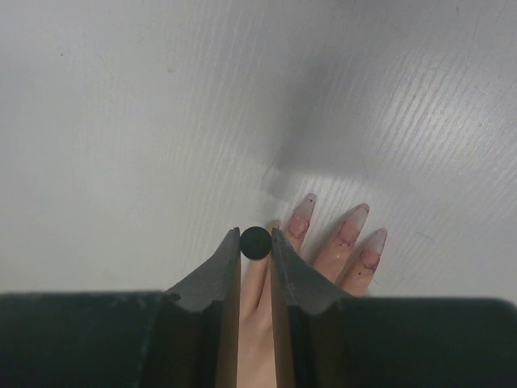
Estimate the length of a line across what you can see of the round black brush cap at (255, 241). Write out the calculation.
Physical size ≈ 1.5 cm
Edges: (255, 226), (255, 260)
Apparent size = 260 − 226 = 34 px
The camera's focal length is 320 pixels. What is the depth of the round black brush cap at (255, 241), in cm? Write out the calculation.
Depth = focal length × physical size ÷ apparent size = 320 × 1.5 ÷ 34 = 14.1 cm
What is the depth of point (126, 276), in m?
0.27
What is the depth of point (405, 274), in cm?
19.0
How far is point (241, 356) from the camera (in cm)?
21.4
